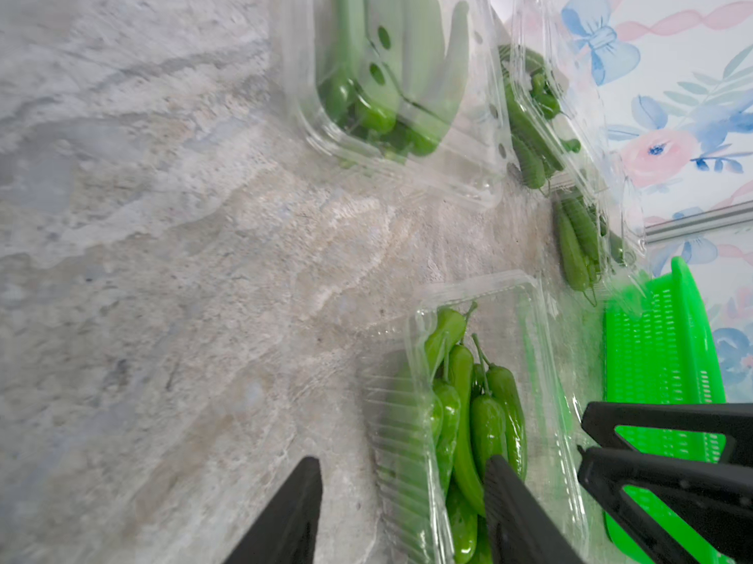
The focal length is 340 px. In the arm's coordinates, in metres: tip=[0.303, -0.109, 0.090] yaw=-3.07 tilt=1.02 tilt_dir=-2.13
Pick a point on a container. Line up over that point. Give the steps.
Container: pixel (393, 85)
Going straight down, the gripper lands at: (282, 438)
Error right in the picture: about -0.006 m (measured parallel to the ground, though from here the point appears right of the landing spot)
Error up in the picture: about 0.120 m
Picture right, in the arm's axes = (cos(yaw), sin(yaw)) = (cos(-3.07), sin(-3.07)) = (-0.997, -0.072)
Picture up, in the arm's axes = (-sin(yaw), cos(yaw)) = (0.072, -0.997)
Move = error right * picture right + error up * picture up = -0.006 * (-0.997, -0.072) + 0.120 * (0.072, -0.997) = (0.015, -0.119) m
Target = tip + move = (0.303, -0.109) + (0.015, -0.119) = (0.318, -0.228) m
Distance to move = sqrt(0.015^2 + (-0.119)^2) = 0.120 m
Lined up already (within 0.02 m)? 0.120 >= 0.02, so no
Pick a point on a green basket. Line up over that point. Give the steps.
Green basket: pixel (661, 365)
Going straight down, the gripper lands at: (282, 438)
Error right in the picture: about 0.420 m
Error up in the picture: about 0.040 m
Picture right, in the arm's axes = (cos(yaw), sin(yaw)) = (cos(-3.07), sin(-3.07)) = (-0.997, -0.072)
Picture up, in the arm's axes = (-sin(yaw), cos(yaw)) = (0.072, -0.997)
Move = error right * picture right + error up * picture up = 0.420 * (-0.997, -0.072) + 0.040 * (0.072, -0.997) = (-0.416, -0.070) m
Target = tip + move = (0.303, -0.109) + (-0.416, -0.070) = (-0.113, -0.179) m
Distance to move = sqrt((-0.416)^2 + (-0.070)^2) = 0.422 m
Lined up already (within 0.02 m)? 0.422 >= 0.02, so no
